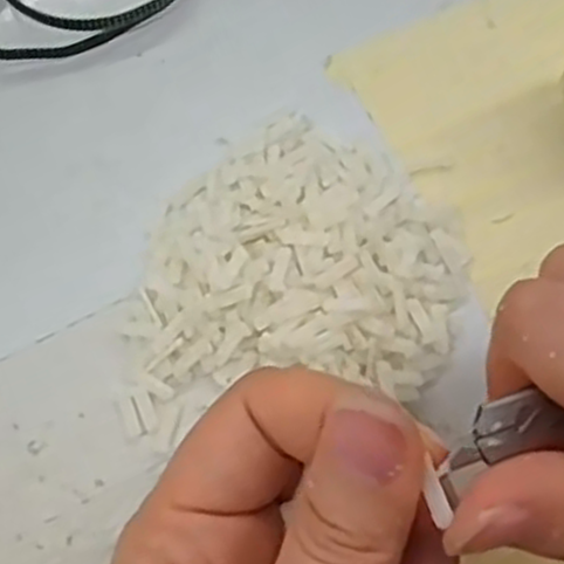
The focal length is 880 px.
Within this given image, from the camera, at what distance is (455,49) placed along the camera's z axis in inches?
10.69

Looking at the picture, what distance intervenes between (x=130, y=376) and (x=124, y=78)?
0.310ft

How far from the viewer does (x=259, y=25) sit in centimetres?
27.5

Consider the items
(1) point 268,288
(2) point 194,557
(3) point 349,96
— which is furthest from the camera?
(3) point 349,96

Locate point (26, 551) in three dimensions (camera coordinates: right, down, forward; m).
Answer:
(-0.065, 0.068, 0.233)

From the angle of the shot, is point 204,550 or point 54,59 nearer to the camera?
point 204,550

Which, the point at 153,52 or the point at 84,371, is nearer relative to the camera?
the point at 84,371

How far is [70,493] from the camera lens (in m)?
0.24

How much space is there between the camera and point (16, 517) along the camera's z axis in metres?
0.23

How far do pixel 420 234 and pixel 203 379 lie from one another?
72mm

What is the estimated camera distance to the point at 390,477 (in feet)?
0.50

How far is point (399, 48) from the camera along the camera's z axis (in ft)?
0.89

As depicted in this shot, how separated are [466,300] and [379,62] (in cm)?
8.1

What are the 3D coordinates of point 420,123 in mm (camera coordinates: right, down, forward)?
(42, -48, 263)

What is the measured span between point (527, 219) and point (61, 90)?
14.8 centimetres

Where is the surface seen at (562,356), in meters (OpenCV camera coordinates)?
(0.050, 0.013, 0.156)

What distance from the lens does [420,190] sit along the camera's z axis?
0.840ft

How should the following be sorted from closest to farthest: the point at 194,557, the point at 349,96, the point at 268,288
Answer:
the point at 194,557
the point at 268,288
the point at 349,96

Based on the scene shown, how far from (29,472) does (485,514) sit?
0.14m

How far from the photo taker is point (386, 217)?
24.9 centimetres

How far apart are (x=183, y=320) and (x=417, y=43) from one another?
114mm

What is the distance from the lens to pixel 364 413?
0.484 ft

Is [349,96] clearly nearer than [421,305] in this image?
No
